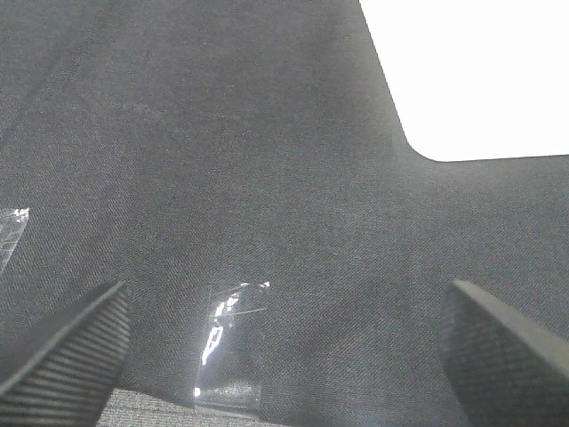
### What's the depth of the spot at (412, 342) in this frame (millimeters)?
331 millimeters

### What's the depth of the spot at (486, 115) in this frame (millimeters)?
460 millimeters

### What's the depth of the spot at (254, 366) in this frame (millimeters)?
317 millimeters

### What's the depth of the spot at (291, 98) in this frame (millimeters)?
463 millimeters

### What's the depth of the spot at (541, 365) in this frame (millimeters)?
79 millimeters

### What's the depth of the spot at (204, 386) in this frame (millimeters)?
309 millimeters

